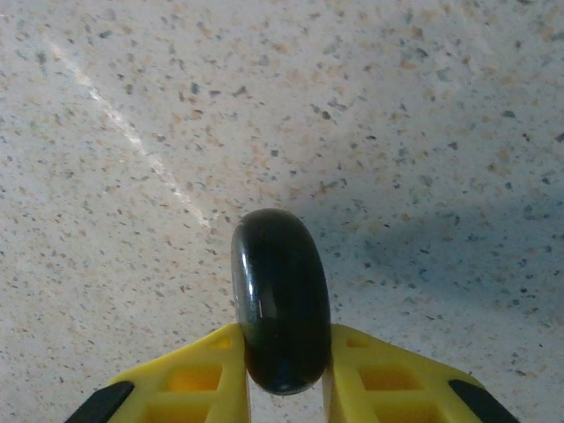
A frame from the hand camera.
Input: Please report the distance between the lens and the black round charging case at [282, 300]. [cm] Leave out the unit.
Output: 7.6
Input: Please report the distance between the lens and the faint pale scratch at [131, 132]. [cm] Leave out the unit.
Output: 12.3
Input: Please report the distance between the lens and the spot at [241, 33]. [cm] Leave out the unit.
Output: 10.1
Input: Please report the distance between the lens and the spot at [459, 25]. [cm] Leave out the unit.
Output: 8.7
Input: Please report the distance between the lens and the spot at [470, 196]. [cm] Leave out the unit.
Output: 10.2
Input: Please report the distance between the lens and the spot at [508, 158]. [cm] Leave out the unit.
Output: 9.6
